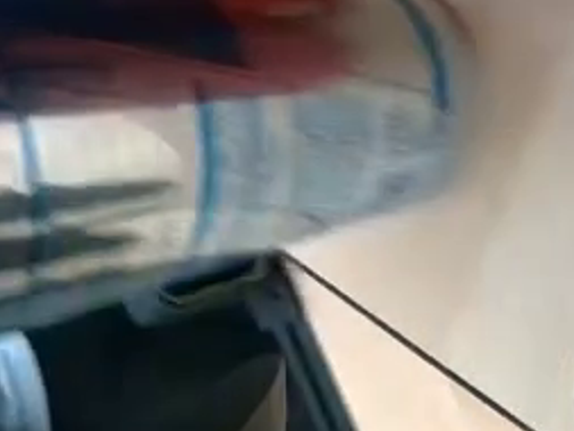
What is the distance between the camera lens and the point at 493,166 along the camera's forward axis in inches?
6.09

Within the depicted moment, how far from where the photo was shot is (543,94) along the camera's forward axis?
0.472ft

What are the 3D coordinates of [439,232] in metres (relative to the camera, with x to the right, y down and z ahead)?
(0.036, 0.004, 0.168)

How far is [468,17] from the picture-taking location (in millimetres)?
154

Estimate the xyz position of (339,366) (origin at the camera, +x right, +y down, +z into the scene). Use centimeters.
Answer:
(2.0, 5.5, 26.7)

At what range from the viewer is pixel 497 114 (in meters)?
0.15

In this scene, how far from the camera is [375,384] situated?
255 mm

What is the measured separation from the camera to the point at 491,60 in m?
0.15

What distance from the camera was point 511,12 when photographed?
0.480ft

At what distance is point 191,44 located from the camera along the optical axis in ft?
0.40

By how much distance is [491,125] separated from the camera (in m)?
0.15

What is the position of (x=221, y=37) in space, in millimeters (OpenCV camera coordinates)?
(-10, -29, 125)

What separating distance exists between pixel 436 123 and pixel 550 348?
0.176 feet
